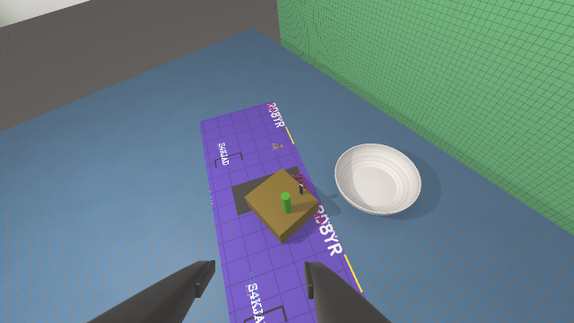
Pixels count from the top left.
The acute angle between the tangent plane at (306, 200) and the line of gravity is 90°.
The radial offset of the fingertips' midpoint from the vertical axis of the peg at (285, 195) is 17.1 cm.
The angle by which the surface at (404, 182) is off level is 37°.
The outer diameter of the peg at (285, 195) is 1.6 cm.
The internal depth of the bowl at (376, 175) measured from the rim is 4.1 cm.
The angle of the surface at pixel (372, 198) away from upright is 90°.
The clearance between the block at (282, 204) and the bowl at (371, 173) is 4.8 cm.
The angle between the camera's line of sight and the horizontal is 53°.
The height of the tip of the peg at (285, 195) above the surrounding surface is 5.6 cm.
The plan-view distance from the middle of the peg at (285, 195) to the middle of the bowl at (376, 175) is 19.1 cm.
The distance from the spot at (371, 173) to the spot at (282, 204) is 23.0 cm.
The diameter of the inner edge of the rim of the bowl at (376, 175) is 16.2 cm.
